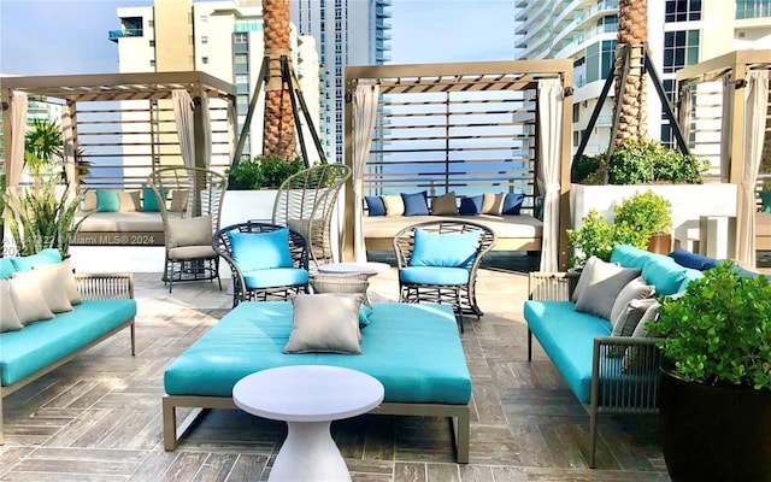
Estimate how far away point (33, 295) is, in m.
3.699
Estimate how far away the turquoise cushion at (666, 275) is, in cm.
345.7
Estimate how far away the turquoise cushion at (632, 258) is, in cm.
418.8
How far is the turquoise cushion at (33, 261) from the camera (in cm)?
414.8
